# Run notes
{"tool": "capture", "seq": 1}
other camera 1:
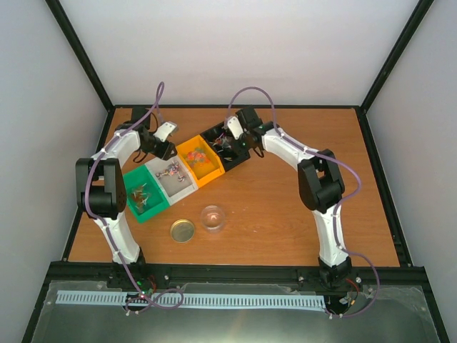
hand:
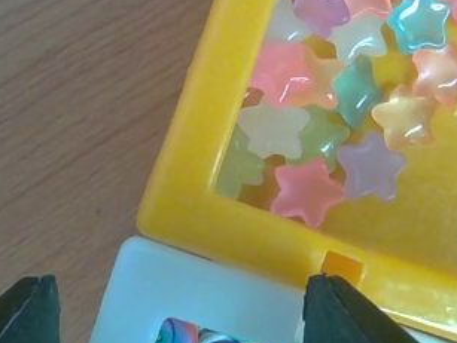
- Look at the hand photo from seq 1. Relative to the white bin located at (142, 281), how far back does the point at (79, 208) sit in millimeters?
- approx. 66 mm
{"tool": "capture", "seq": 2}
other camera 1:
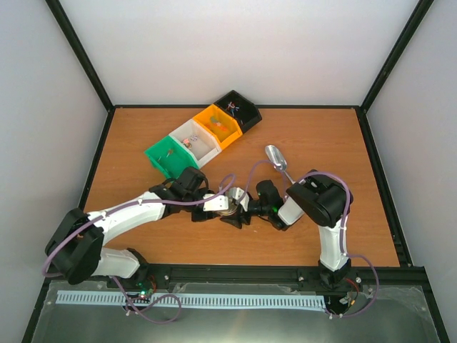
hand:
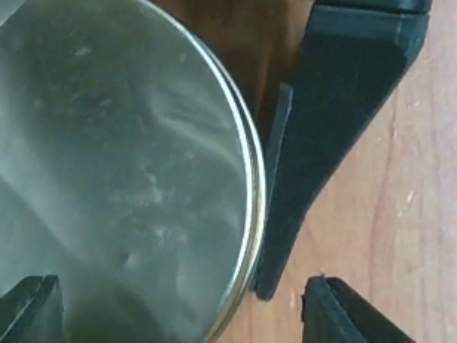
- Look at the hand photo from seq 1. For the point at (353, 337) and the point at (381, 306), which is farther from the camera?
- the point at (381, 306)
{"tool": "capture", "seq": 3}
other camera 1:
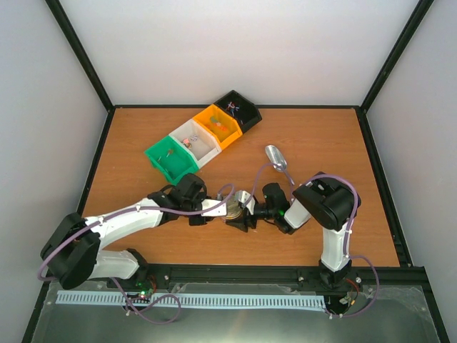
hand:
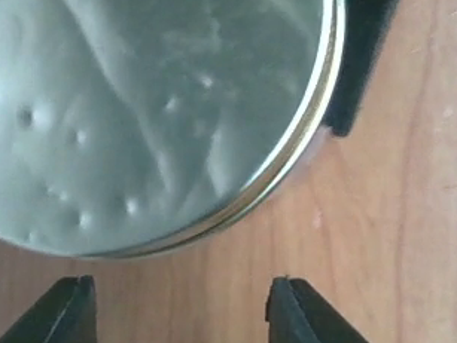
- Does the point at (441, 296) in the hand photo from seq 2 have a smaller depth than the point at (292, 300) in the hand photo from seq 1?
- no
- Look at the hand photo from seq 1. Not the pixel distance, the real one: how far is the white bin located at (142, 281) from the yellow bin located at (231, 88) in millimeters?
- approx. 38 mm
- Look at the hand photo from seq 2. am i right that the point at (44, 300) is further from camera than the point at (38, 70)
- no
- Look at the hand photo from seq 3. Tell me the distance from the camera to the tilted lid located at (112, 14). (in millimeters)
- approx. 93 mm
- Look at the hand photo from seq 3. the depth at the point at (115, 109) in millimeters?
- approx. 91 mm
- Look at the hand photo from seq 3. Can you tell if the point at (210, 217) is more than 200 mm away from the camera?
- no
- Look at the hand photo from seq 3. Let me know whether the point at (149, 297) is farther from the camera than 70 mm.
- yes
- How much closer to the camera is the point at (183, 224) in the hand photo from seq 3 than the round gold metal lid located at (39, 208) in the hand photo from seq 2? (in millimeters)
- 24 mm
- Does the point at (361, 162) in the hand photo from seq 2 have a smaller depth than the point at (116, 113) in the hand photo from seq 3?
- no
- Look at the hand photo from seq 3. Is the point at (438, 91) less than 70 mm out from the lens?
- no
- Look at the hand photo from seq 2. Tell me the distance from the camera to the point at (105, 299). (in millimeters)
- approx. 108 mm
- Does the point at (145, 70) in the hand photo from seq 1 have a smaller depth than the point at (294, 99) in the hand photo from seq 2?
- no
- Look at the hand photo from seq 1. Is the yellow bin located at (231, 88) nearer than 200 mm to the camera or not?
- yes
